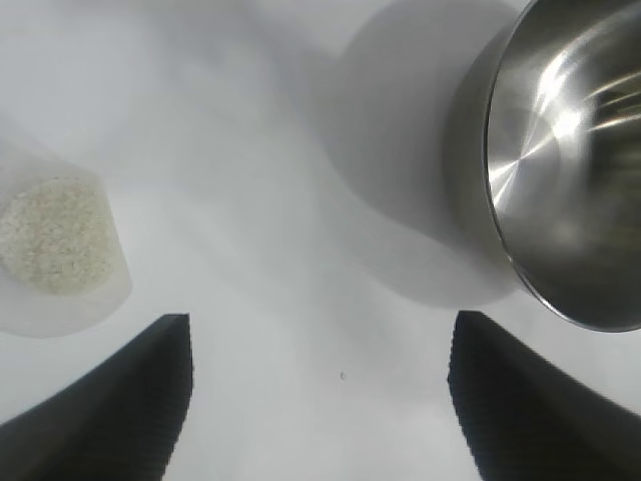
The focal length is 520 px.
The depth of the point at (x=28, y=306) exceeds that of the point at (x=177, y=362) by 16.7 centimeters.
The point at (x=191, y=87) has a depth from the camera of 30.4 centimeters.
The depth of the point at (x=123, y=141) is 29.1 centimeters.
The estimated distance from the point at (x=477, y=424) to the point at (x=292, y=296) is 22.7 centimeters.
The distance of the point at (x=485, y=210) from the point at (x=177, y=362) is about 20.2 centimeters.
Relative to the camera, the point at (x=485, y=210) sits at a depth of 27.3 centimeters.
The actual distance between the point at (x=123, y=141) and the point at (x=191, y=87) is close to 5.0 centimeters.
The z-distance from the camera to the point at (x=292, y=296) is 32.8 centimeters.
